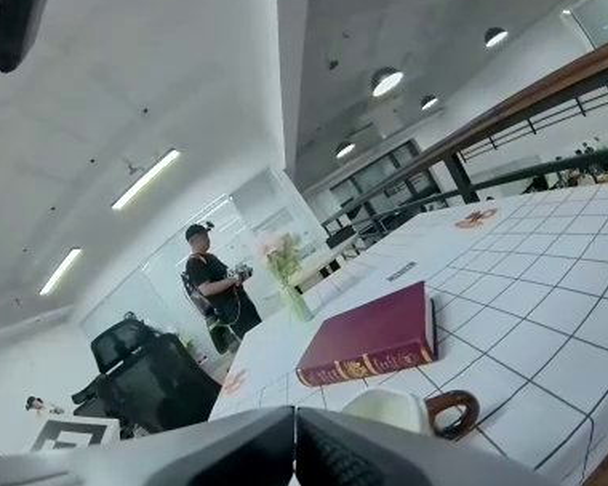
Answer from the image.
How much distance separates the camera from pixel 320,165 in inches? Tell me briefly.

I'd say 233.2in.

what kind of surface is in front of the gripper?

It's a white tabletop or cover with a grid of dark lines.

Measured from the camera, is pixel 404,195 farther than pixel 85,370? Yes or no?

Yes

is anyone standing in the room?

Yes, someone in dark clothes.

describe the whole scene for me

A tilted wrist-camera view shows a white table with a grid pattern in a bright indoor space, with a dark red book, a mug with a brown handle and a vase of flowers on it. A person in dark clothes and a cap stands beyond the table holding some equipment, near a black mesh office chair. Long lights and round lamps hang from the ceiling, and a railing runs along the right.

Pick the farther one: the cup at 396,408 or the book at 370,341. Tell me briefly.

The book, by depth.

